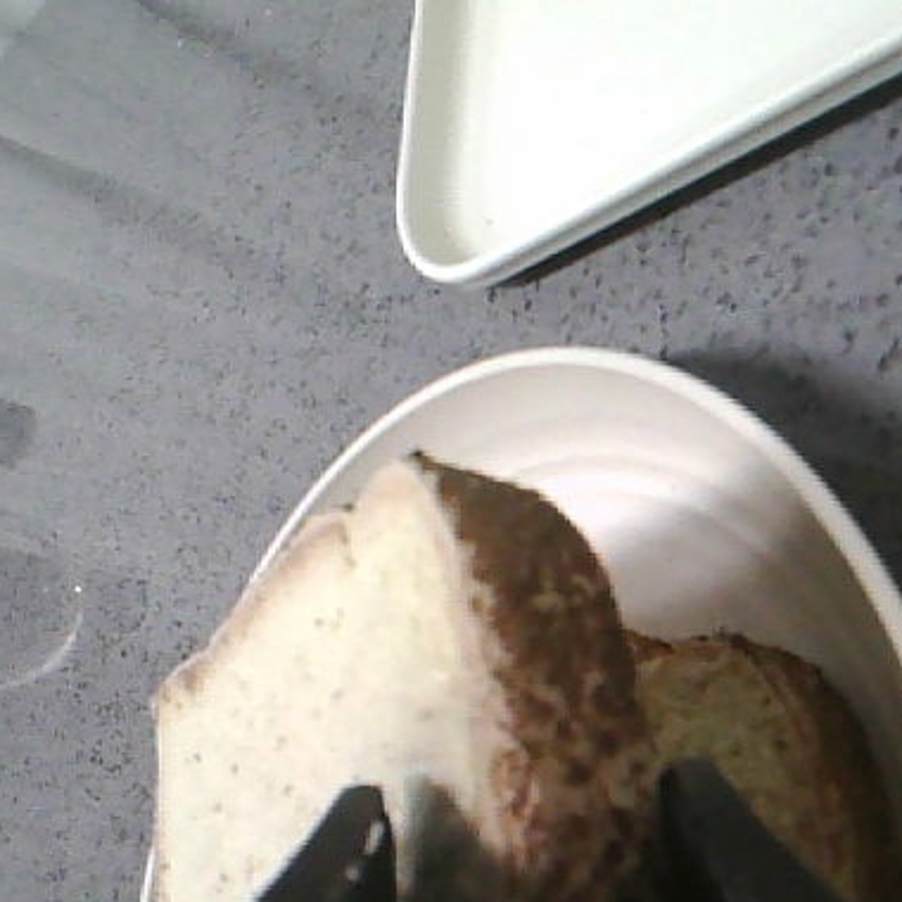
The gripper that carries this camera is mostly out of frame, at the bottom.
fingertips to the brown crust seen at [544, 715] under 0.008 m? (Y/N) N
